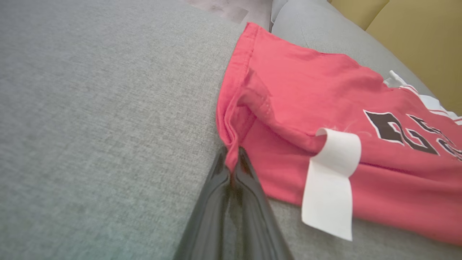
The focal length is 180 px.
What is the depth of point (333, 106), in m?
0.160
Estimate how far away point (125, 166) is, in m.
0.081
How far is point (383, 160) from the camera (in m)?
0.103
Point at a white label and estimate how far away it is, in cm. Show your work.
Location: (330, 180)
Opposite edges: (326, 232), (336, 131)
Apparent size = sqrt((336 - 326)**2 + (232 - 131)**2) = 101 px
Real size ~ 5.5 cm
Distance from the camera = focal length * real size / apparent size = 180 * 5.5 / 101 = 9.8 cm
